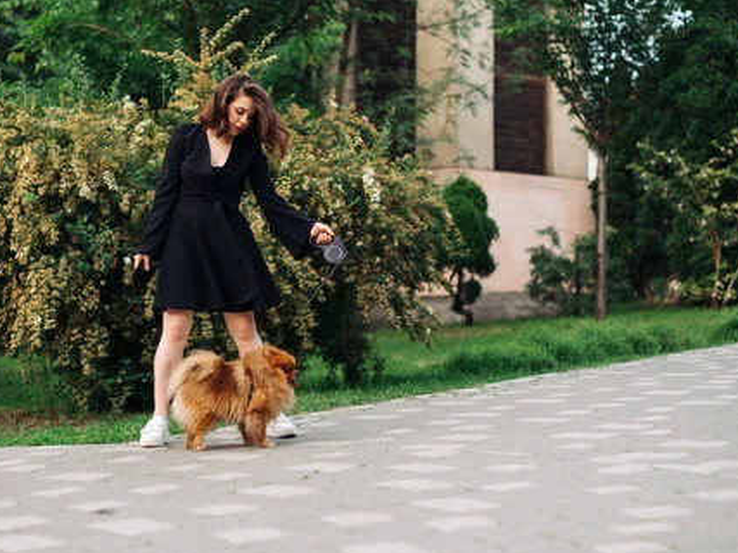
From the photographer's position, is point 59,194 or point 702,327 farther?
point 702,327

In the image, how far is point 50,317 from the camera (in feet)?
27.6

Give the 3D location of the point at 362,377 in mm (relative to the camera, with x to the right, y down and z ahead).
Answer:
(-62, 896, 11069)

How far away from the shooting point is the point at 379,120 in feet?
73.6

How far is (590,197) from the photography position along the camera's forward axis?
965 inches

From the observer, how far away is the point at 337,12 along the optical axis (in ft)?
50.5

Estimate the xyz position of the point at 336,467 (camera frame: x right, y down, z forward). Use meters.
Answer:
(-0.16, 0.91, 5.97)

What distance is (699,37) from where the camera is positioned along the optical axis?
18729 millimetres

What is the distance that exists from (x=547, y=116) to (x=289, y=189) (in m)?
15.4

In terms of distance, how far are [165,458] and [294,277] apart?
3.21 m

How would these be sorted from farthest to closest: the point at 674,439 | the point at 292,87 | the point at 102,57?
1. the point at 292,87
2. the point at 102,57
3. the point at 674,439

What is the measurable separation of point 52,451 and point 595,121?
12.8 m

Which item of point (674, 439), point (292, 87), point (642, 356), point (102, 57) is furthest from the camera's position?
point (292, 87)

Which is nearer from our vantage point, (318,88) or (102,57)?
(102,57)

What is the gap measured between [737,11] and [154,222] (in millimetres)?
15501

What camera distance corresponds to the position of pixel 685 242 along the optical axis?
2022cm

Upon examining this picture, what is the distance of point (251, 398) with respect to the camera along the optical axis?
6735mm

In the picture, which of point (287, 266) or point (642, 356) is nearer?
point (287, 266)

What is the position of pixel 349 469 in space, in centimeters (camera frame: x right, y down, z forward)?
(-9, 91, 591)

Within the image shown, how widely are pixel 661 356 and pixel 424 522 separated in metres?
8.00

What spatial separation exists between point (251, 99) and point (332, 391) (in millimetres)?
4064

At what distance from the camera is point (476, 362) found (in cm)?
1205

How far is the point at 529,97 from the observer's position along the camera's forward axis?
78.5ft
